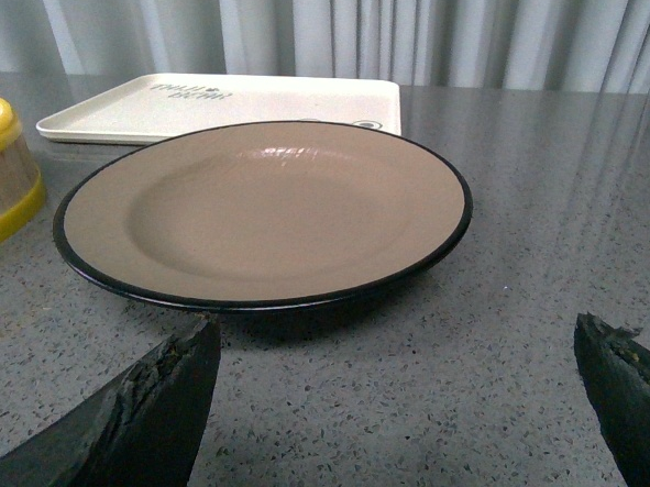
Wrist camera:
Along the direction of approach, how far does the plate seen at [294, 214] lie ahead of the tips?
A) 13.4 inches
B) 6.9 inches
B
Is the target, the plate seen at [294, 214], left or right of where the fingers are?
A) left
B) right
A
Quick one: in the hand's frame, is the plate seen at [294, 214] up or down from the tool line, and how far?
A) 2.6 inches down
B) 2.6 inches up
A
